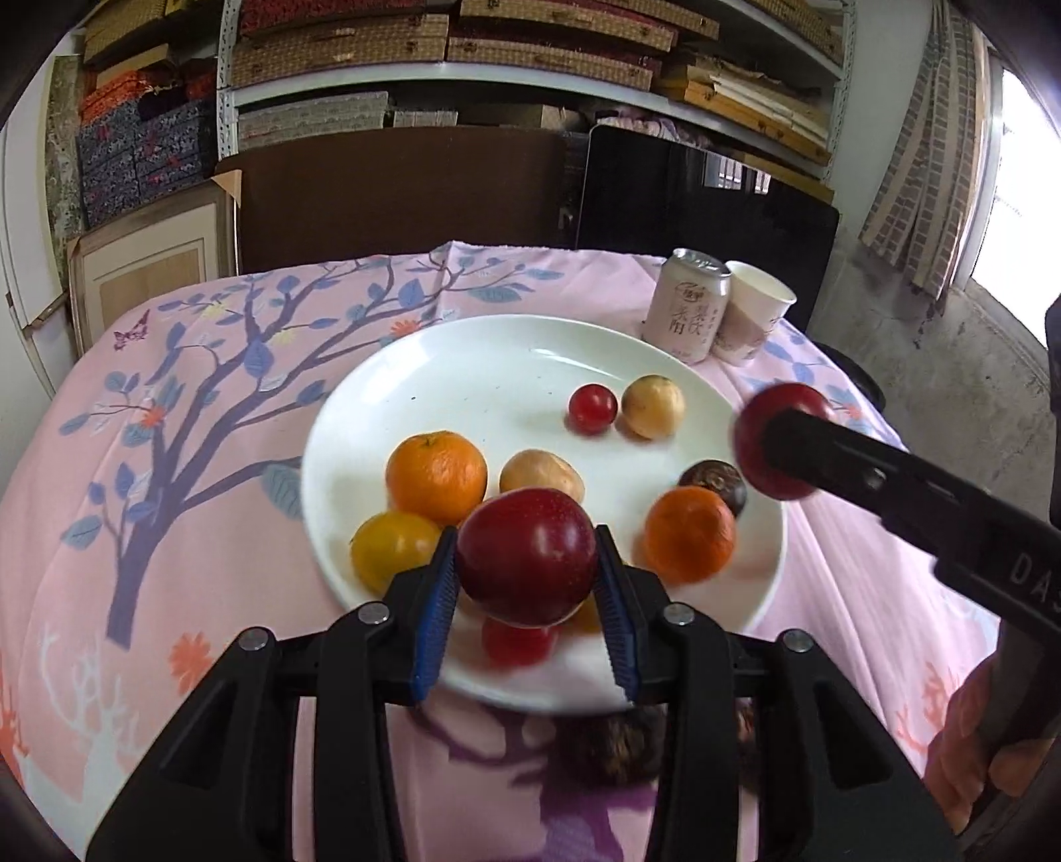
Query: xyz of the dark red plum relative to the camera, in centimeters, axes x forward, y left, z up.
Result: (9.4, -0.1, -2.8)
